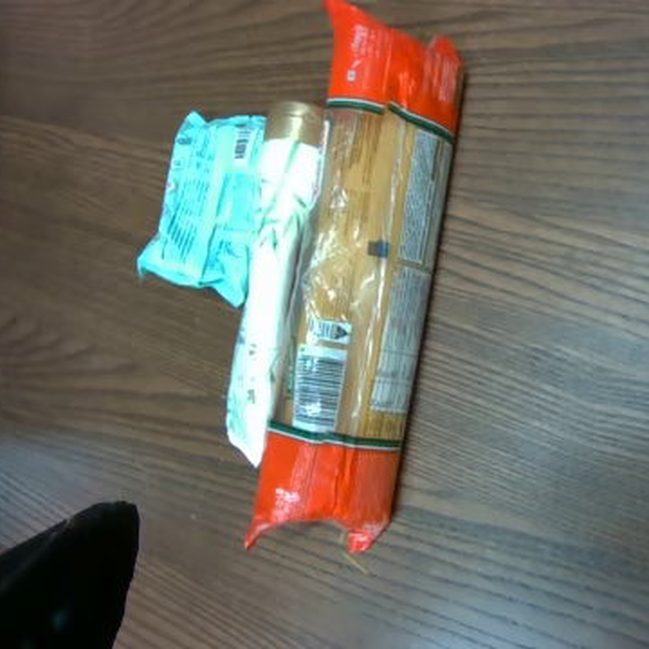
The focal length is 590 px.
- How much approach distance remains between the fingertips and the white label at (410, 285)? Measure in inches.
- 9.4 inches
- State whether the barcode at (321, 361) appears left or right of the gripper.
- left
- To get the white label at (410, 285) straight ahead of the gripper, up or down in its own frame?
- down
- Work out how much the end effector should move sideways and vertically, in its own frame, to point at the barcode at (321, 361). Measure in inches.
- 2.0 inches to the left and 3.0 inches down
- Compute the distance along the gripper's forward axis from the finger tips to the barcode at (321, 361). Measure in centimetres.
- 20.1 centimetres
